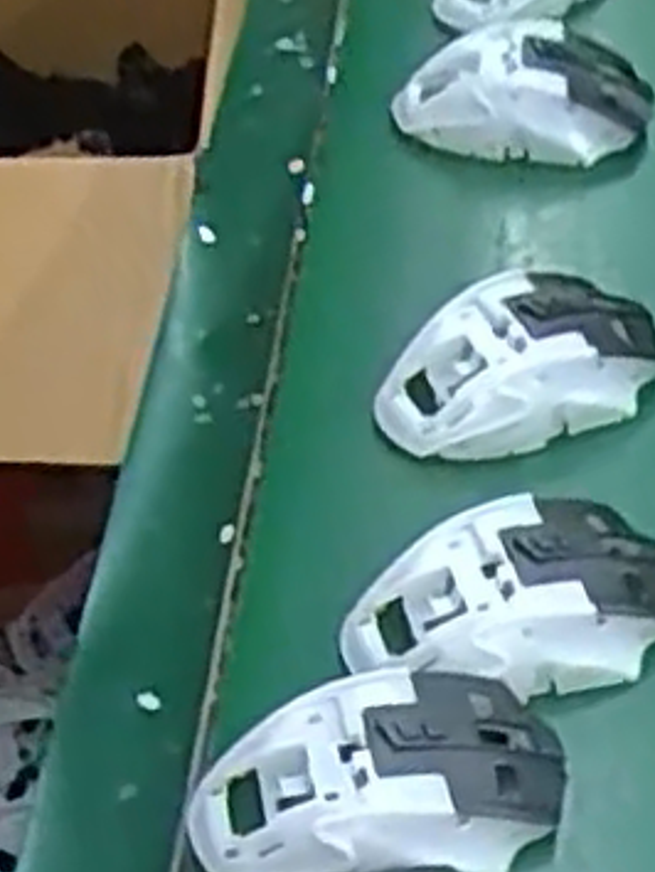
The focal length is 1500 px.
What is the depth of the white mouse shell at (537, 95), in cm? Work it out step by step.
Edges: (394, 95), (652, 116)
Real size ≈ 12.5 cm
Size in pixels = √((652 - 394)² + (116 - 95)²) = 259 px
Depth = focal length × real size / size in pixels = 1500 × 12.5 / 259 = 72.4 cm
